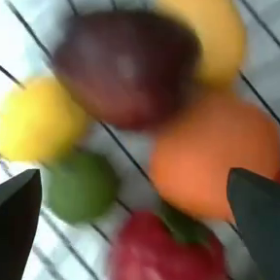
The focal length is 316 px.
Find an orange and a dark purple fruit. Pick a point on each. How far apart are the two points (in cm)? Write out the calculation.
Orange: pixel (214, 150), depth ≈ 17.8 cm
Dark purple fruit: pixel (126, 63), depth ≈ 15.4 cm
Offset in the image plane ≈ 6.8 cm
Depth offset = 17.8 − 15.4 = 2.4 cm
Distance = √(offset in the image plane² + depth offset²) = √(6.8² + 2.4²) = 7.2 cm
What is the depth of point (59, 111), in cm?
18.5
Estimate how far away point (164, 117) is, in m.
0.17
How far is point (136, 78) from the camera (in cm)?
15.4
